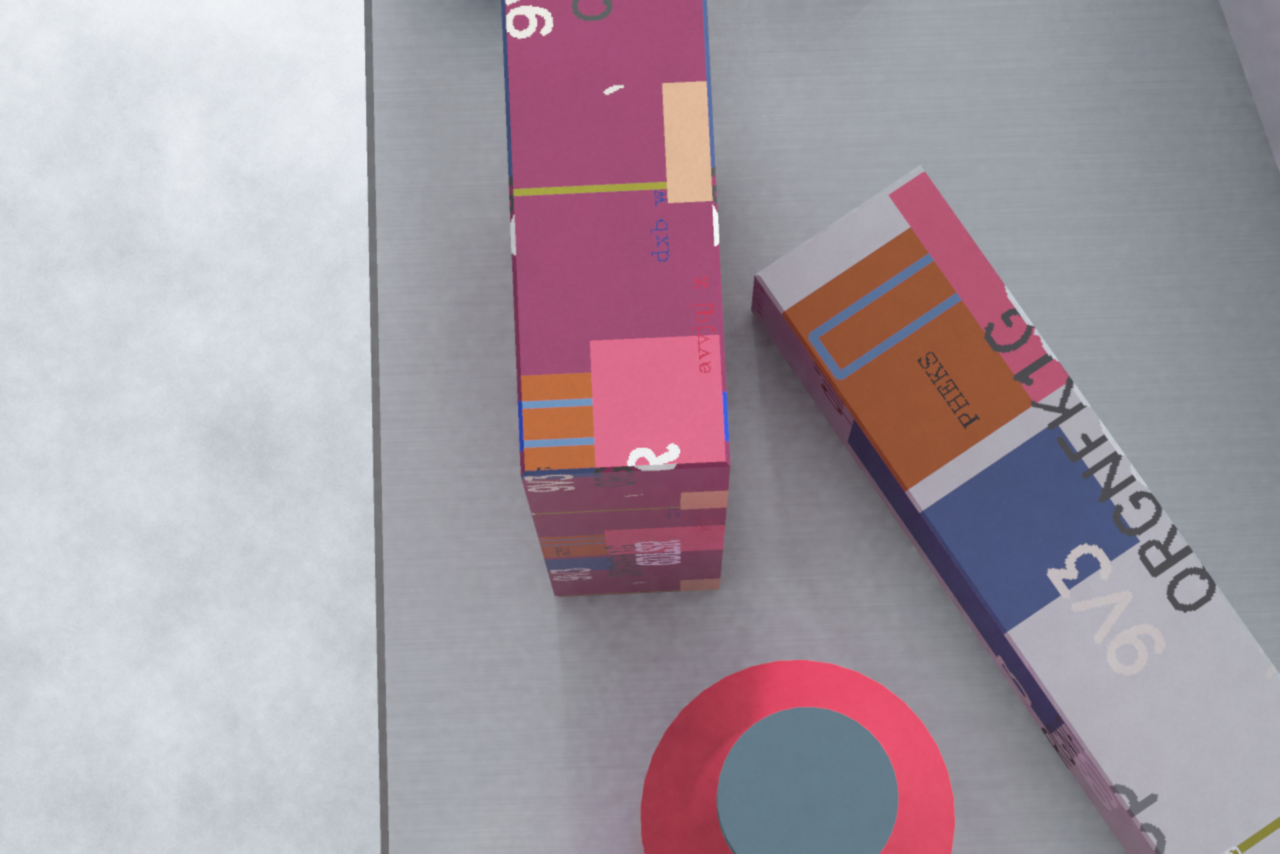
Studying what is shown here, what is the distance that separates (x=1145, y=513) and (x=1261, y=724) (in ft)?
0.160

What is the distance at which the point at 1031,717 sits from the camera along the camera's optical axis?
79.3cm

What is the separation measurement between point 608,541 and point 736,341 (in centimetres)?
10.6

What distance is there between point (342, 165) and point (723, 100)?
782 millimetres

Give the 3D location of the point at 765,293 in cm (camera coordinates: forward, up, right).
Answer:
(77.1, 2.8, 2.6)

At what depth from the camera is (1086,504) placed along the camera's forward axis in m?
0.760

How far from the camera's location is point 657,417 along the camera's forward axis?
626 millimetres

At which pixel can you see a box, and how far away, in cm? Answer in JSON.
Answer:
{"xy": [617, 292], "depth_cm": 63.0}

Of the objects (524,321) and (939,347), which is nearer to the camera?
(524,321)

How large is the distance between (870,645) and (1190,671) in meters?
0.075

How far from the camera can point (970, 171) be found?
81.3cm

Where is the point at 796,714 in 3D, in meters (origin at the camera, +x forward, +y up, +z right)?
(0.615, -0.048, 0.026)

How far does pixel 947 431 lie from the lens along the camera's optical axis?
2.504 ft

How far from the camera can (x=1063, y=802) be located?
79.0 centimetres

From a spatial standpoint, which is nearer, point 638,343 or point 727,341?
point 638,343

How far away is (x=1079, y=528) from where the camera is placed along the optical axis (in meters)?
0.760

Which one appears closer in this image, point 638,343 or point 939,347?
point 638,343

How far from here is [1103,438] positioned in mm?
763
